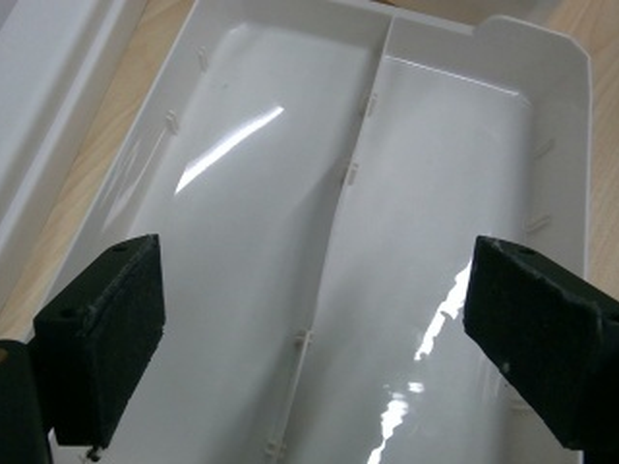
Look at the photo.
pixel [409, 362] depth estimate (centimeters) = 16.6
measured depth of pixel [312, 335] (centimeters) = 16.4
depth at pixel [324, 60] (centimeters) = 21.3
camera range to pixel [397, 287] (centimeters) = 17.6
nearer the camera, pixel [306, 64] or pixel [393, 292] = pixel [393, 292]
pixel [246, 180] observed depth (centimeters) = 18.6
